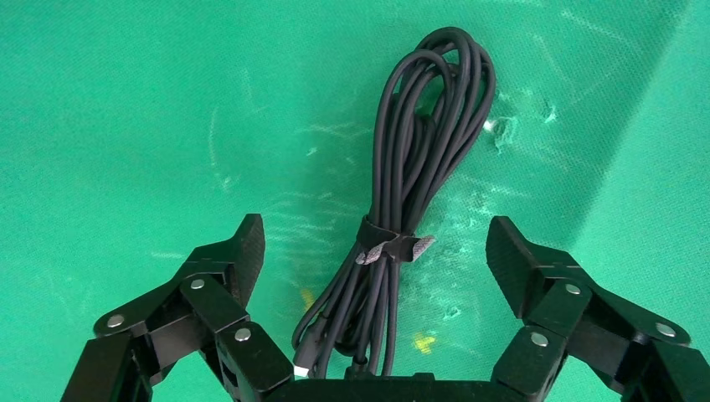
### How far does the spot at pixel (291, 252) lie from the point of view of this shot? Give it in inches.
9.0 in or so.

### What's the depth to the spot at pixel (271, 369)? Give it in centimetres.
It's about 7.7 cm away.

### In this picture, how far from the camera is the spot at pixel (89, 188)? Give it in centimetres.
It's 23.5 cm away.

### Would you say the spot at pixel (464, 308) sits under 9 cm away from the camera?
No

